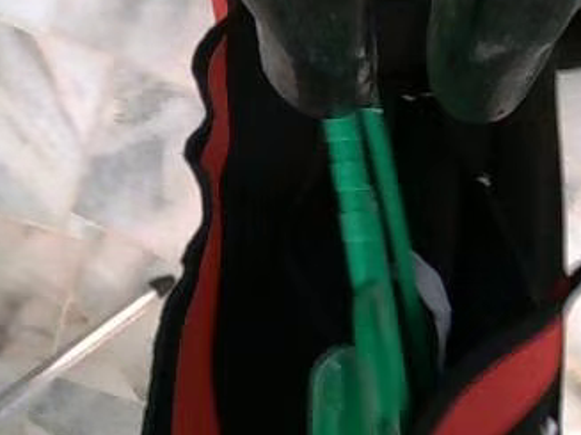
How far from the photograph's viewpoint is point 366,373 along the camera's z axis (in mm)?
113

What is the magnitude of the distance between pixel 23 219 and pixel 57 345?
23.1cm

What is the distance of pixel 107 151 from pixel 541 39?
2.943ft

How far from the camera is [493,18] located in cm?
7.2

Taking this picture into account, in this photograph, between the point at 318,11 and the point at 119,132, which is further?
the point at 119,132

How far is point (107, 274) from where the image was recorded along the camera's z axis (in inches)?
41.10

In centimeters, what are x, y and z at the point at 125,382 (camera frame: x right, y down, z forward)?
(-25.8, 25.8, 116.0)

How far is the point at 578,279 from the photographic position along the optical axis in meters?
0.195

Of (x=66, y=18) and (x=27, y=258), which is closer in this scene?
(x=66, y=18)

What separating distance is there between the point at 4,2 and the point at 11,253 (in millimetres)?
377

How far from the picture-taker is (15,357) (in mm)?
1184

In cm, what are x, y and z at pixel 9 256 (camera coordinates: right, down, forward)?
(-40.6, 5.5, 106.6)

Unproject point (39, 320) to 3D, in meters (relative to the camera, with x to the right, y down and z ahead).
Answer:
(-0.380, 0.155, 1.124)

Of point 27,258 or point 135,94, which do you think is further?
point 27,258

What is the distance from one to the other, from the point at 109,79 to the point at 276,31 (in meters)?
0.840

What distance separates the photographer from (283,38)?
0.245 ft

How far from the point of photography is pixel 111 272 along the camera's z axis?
1.040 metres

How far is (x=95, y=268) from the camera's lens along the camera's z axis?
1043mm

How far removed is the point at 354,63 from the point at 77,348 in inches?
37.98

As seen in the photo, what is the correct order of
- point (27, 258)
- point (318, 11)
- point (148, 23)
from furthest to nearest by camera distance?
point (27, 258) → point (148, 23) → point (318, 11)

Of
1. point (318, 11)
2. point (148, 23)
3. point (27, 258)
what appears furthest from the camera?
point (27, 258)

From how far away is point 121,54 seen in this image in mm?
849

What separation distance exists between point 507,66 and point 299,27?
2.5 centimetres
